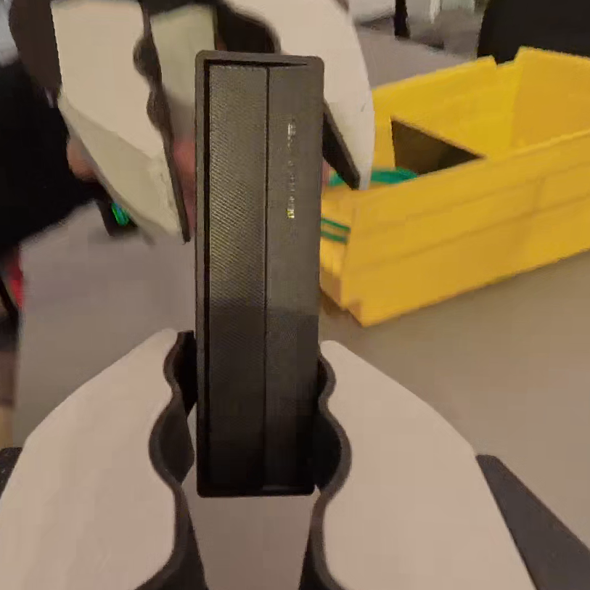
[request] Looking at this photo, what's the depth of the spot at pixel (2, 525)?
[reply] 7.1cm
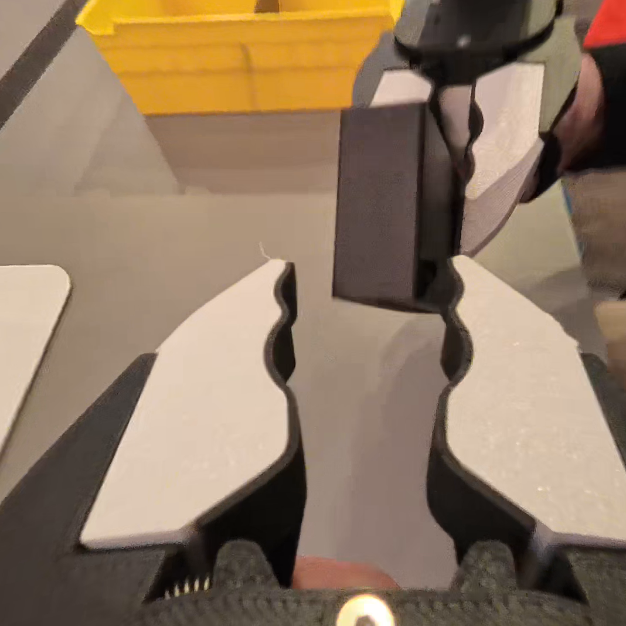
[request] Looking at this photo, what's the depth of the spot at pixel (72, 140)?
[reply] 52.1cm
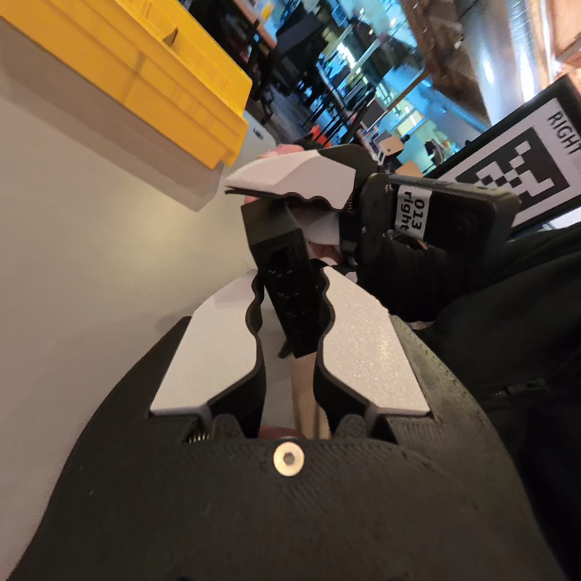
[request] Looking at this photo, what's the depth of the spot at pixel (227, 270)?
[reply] 32.4cm
